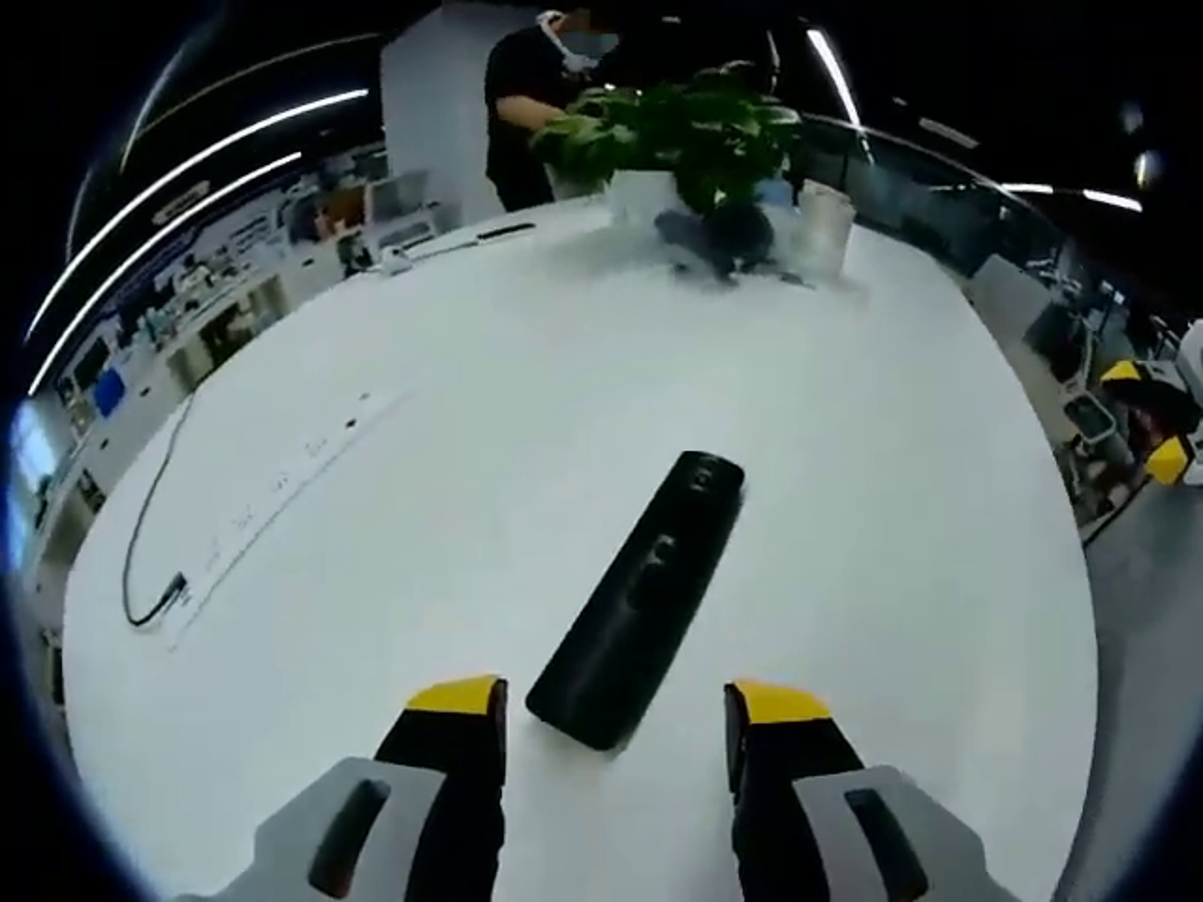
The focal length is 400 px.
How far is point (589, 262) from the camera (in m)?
0.478
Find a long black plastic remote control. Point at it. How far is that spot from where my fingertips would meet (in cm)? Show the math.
Where the fingertips would meet: pixel (615, 639), depth ~ 12.4 cm
Long black plastic remote control: pixel (640, 596), depth ~ 16.0 cm
Forward = object depth - fingertip depth = 16.0 - 12.4 = 3.6 cm
Right of the fingertips ~ 1.0 cm
Down from the fingertips ~ -0.5 cm
Distance = sqrt(forward**2 + right**2 + down**2) = sqrt(3.6**2 + 1.0**2 + (-0.5)**2) = 3.8 cm
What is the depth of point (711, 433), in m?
0.243
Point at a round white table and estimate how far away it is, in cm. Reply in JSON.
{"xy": [903, 489], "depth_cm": 21.1}
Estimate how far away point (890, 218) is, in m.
3.435
